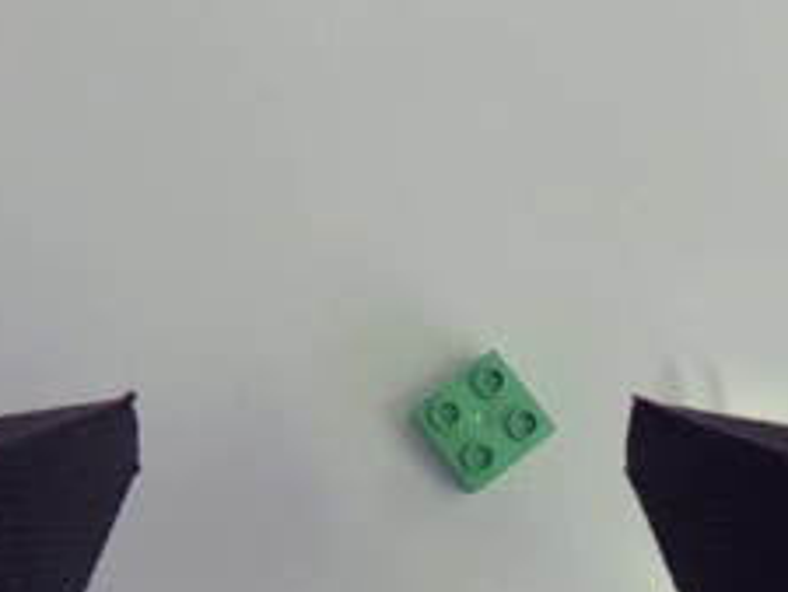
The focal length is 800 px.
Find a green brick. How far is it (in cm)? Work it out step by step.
Location: (481, 418)
Edge pixels: (449, 379), (513, 463)
Size in pixels = √((513 - 449)² + (463 - 379)²) = 106 px
True size ≈ 3.1 cm
Depth = focal length × true size / size in pixels = 800 × 3.1 / 106 = 23.4 cm
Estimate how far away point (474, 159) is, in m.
0.276
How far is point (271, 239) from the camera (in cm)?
26.8
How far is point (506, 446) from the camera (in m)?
0.225
